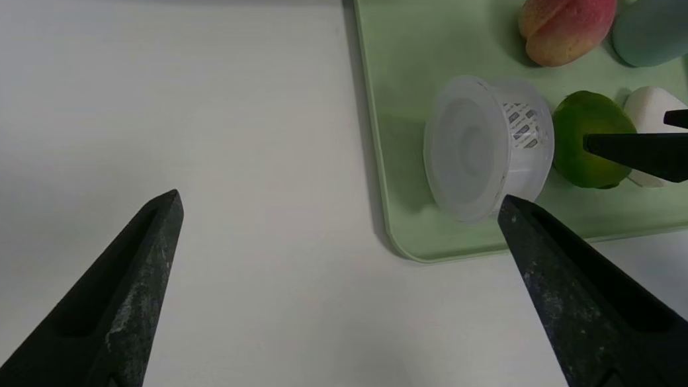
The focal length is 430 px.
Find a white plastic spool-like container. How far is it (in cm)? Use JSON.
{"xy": [488, 151], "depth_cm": 27.9}
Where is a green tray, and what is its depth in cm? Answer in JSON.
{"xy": [438, 30], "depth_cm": 38.3}
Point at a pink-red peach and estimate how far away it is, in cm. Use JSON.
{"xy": [567, 14], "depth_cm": 34.4}
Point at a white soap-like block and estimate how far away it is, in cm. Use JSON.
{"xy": [649, 101], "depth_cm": 40.1}
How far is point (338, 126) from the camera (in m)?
0.349
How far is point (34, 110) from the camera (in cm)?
29.4
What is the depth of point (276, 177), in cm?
33.0
